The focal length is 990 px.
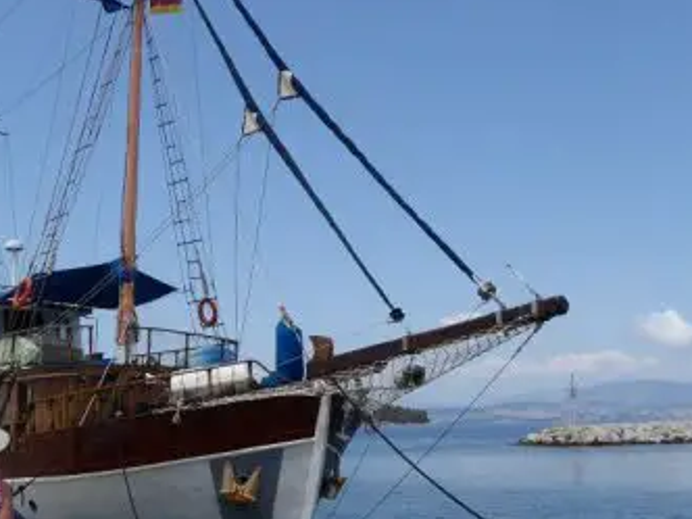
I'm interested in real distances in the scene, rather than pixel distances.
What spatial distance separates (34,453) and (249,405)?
19.1ft

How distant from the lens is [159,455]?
16.4 m

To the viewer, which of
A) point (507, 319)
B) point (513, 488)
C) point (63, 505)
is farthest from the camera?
point (513, 488)

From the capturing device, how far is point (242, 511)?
51.6 ft

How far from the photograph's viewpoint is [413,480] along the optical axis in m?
60.3

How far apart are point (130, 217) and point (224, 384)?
22.1 feet

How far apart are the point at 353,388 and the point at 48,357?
9430 millimetres

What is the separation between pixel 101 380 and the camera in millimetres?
18324

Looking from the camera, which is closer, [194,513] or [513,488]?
[194,513]

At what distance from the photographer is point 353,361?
52.2 feet

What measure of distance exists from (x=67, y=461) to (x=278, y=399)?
16.4ft

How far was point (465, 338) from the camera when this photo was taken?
15844 millimetres

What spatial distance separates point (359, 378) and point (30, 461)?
742 cm

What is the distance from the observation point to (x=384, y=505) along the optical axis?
131ft

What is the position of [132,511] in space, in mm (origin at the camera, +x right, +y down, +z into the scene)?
(-3709, 4388, 16956)

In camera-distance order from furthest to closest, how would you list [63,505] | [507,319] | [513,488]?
[513,488], [63,505], [507,319]

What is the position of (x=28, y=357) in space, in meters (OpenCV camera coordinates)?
(-6.85, 2.13, 20.85)

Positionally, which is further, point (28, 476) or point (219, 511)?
point (28, 476)

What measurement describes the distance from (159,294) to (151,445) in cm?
740

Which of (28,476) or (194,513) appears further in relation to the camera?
(28,476)

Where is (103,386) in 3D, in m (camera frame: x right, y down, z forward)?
(-4.46, 2.35, 17.87)

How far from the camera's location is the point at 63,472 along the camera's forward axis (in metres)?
18.1

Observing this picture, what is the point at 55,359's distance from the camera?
22.6 m
